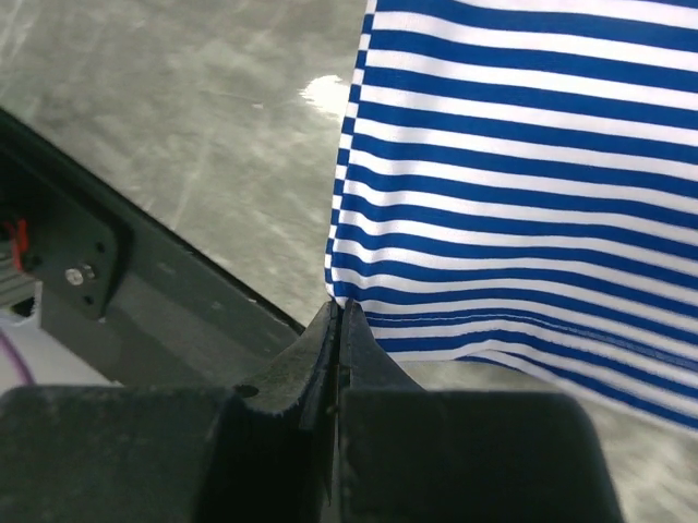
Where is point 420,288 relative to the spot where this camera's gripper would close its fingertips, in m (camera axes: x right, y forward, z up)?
(0.029, 0.015, 0.007)

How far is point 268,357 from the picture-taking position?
0.220m

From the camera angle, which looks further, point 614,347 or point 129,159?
point 129,159

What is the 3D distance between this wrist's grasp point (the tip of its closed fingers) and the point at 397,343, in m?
0.037

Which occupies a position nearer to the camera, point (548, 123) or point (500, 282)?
point (548, 123)

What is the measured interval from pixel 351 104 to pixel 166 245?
0.126m

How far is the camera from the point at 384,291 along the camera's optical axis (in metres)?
0.168

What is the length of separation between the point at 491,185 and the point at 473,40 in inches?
1.82

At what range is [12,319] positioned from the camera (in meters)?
0.293

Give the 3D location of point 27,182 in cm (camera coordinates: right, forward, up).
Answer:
(-17.6, 22.7, 4.1)

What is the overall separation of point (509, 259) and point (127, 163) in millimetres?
185

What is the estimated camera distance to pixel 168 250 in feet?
0.722

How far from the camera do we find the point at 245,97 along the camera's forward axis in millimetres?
176

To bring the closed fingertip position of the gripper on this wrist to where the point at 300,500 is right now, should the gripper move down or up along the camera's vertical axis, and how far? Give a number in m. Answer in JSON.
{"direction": "down", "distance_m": 0.019}

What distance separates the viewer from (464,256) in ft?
0.512

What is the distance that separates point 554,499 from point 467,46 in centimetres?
13.7

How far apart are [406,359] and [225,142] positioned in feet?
0.398

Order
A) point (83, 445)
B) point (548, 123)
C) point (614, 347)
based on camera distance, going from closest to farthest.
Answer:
1. point (83, 445)
2. point (548, 123)
3. point (614, 347)

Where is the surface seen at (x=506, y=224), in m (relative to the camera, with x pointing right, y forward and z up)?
(0.052, 0.149, 0.012)

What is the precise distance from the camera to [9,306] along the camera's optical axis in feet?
0.936

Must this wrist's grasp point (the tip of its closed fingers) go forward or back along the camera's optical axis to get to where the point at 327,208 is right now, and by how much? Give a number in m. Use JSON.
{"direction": "forward", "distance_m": 0.031}

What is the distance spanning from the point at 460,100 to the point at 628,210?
0.065m

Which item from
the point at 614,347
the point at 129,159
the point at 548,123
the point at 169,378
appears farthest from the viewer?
the point at 169,378

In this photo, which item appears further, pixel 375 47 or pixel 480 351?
pixel 480 351

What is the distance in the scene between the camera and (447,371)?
0.188 meters

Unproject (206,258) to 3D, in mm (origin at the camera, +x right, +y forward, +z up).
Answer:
(-76, 216, 0)

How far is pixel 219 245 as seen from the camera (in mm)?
209
